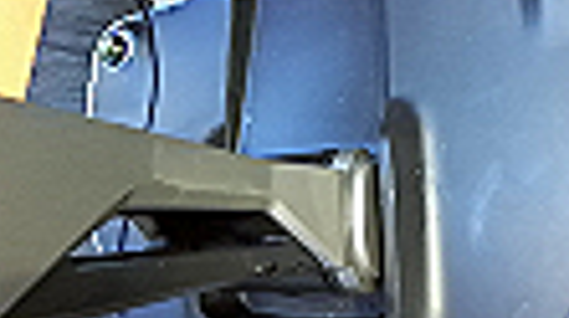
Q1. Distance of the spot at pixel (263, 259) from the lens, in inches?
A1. 10.9 in

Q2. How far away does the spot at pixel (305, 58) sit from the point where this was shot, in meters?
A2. 0.540 m

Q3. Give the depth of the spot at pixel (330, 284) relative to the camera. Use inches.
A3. 14.7 in

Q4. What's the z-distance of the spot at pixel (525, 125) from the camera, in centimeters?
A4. 38.6 cm

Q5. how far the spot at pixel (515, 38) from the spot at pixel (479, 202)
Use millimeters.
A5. 156 mm

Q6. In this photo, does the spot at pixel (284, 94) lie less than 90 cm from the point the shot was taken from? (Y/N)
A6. Y

